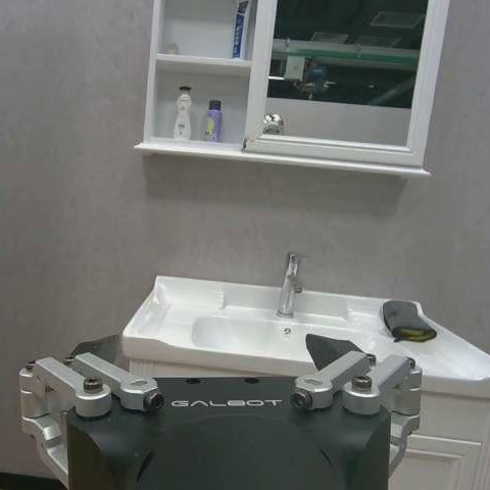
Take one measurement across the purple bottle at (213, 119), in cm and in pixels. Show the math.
Actual span: about 11.2 cm
Opposite edges: (212, 141), (214, 100)
Apparent span = sqrt((214 - 212)^2 + (141 - 100)^2) = 41 px
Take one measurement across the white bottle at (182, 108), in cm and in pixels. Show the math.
Actual span: about 14.2 cm
Opposite edges: (182, 86), (182, 139)
Apparent span = 139 - 86 = 53 px
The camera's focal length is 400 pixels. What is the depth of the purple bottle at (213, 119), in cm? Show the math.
Distance from the camera = focal length * actual span / apparent span = 400 * 11.2 / 41 = 109.3 cm
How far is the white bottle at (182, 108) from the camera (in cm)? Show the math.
Distance from the camera = focal length * actual span / apparent span = 400 * 14.2 / 53 = 107.2 cm
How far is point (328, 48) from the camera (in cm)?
103.0
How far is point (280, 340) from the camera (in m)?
1.082
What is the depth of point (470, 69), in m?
1.043
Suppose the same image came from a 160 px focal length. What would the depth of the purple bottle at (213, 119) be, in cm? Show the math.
Distance from the camera = focal length * actual span / apparent span = 160 * 11.2 / 41 = 43.7 cm
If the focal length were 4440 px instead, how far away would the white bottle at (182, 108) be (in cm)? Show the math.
Distance from the camera = focal length * actual span / apparent span = 4440 * 14.2 / 53 = 1189.6 cm
